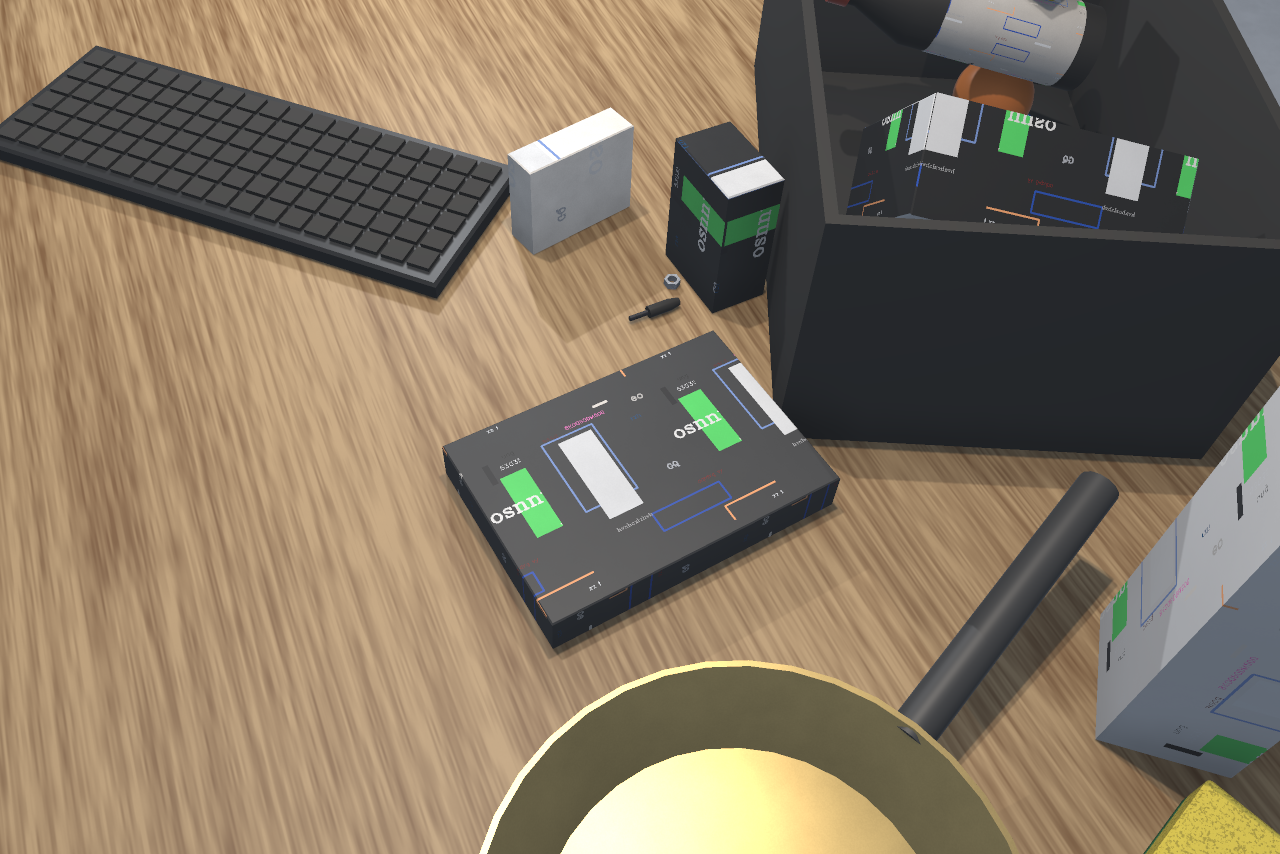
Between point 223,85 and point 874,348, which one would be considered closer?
point 874,348

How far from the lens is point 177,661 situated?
56.2 centimetres

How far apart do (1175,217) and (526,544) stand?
1.303ft

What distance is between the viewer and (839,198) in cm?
80.1

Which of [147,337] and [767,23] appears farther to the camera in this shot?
[767,23]

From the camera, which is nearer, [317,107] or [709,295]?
[709,295]

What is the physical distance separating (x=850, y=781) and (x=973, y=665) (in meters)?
0.081

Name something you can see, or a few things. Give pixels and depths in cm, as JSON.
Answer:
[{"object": "box", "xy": [1015, 171], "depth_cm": 59.2}]

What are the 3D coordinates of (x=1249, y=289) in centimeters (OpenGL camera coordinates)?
(30.8, 7.0, -56.0)

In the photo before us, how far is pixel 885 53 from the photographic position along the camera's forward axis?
0.881m

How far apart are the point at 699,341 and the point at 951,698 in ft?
0.862

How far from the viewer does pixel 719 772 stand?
0.536m

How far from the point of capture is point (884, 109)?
0.869m

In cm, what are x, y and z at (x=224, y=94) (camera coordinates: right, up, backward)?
(-30.7, 24.6, -81.9)

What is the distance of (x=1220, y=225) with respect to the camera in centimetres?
65.2

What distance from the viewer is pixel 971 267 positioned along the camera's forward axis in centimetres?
55.4

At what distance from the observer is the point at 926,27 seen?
0.731 m

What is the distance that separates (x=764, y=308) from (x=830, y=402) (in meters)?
0.116
